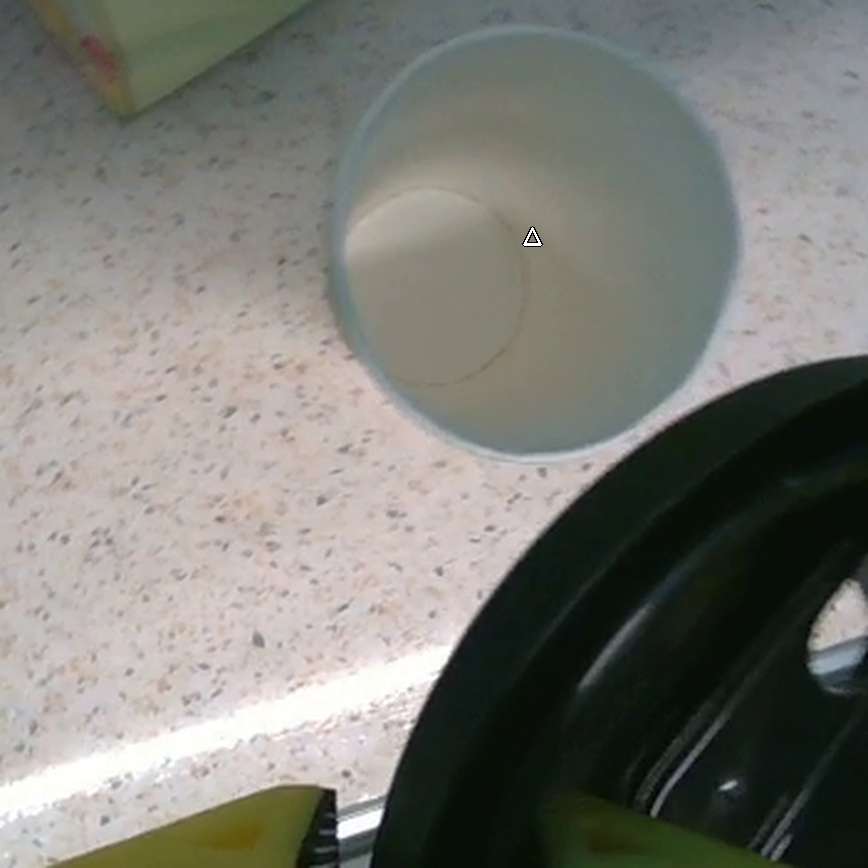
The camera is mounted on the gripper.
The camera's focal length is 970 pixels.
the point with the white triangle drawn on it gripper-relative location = Right by 1.3 inches, up by 0.2 inches, forward by 9.1 inches
